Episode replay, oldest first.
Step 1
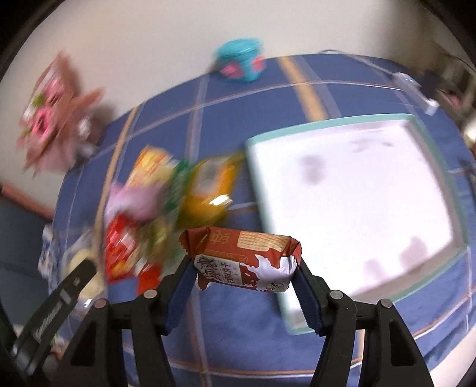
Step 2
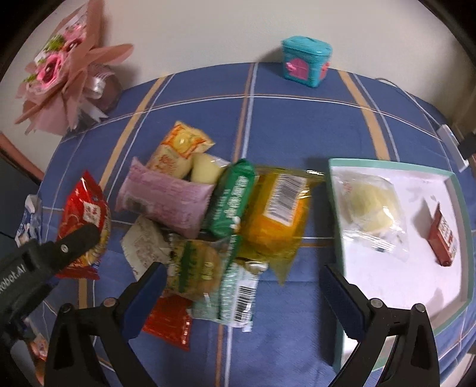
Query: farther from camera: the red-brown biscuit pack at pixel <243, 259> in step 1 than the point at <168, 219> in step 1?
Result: no
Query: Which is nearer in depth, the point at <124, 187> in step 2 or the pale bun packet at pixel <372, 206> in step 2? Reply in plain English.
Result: The pale bun packet at pixel <372, 206> in step 2, it seems.
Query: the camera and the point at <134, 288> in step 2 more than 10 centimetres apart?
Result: no
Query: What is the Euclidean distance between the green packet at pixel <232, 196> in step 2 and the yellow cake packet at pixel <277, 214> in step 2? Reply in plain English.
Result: It's about 4.2 centimetres.
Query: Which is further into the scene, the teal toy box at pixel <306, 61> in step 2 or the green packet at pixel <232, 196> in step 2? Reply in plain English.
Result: The teal toy box is further away.
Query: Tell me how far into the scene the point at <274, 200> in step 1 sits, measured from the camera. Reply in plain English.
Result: Somewhere near 21.5 centimetres.
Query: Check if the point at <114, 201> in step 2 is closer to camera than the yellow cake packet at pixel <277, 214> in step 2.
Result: no
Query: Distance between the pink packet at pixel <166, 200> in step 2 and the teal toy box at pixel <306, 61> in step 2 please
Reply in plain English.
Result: Around 30.4 centimetres, point to point.
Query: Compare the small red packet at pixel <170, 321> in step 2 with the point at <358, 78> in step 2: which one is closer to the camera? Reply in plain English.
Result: The small red packet at pixel <170, 321> in step 2, it seems.
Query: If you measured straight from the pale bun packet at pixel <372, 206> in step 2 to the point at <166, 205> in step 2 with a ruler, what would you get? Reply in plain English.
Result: Close to 19.4 centimetres.
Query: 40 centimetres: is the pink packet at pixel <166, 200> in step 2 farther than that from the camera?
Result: no
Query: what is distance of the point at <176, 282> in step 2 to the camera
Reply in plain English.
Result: It's 13.6 centimetres away.
